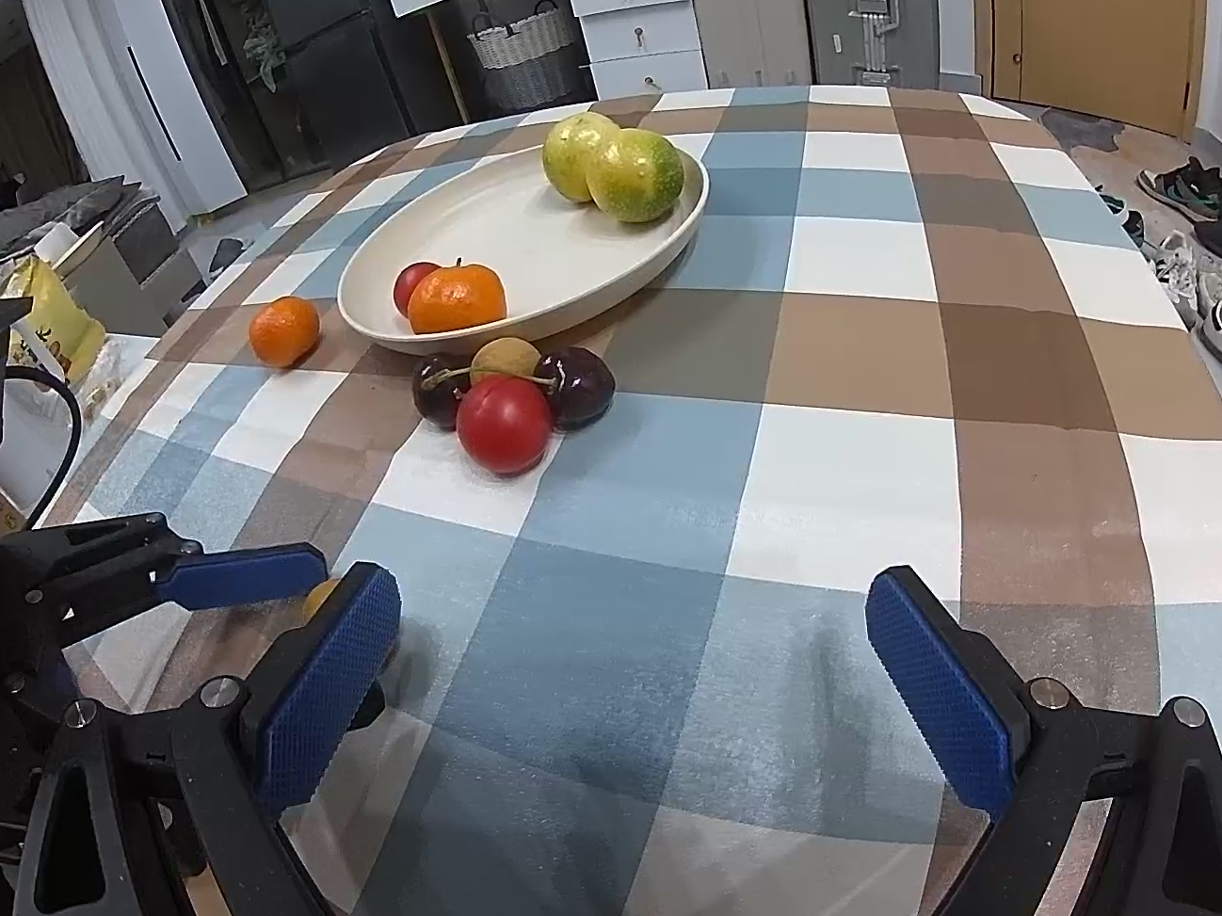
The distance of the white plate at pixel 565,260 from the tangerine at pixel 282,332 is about 169 mm.
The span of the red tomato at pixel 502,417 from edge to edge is 34 mm.
